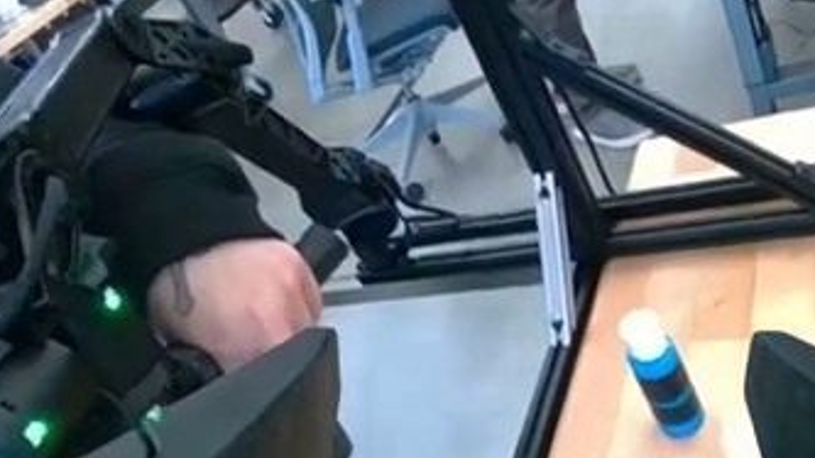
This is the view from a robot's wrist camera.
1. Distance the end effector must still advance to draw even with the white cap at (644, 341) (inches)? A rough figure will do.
~15 in
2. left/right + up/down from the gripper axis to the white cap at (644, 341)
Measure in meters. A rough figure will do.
0.10 m to the right, then 0.20 m down
